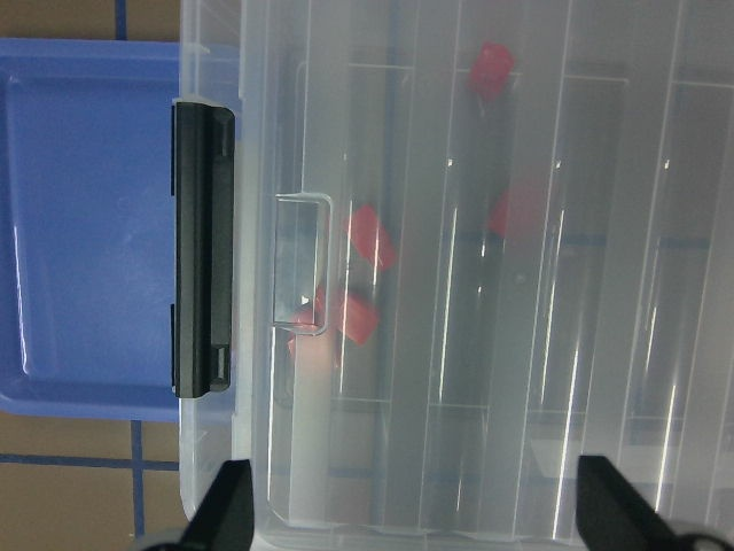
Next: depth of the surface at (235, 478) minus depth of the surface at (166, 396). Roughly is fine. -37 cm
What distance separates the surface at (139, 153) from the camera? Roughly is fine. 47 cm
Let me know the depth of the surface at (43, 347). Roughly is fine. 50 cm
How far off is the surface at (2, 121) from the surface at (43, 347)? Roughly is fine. 21 cm
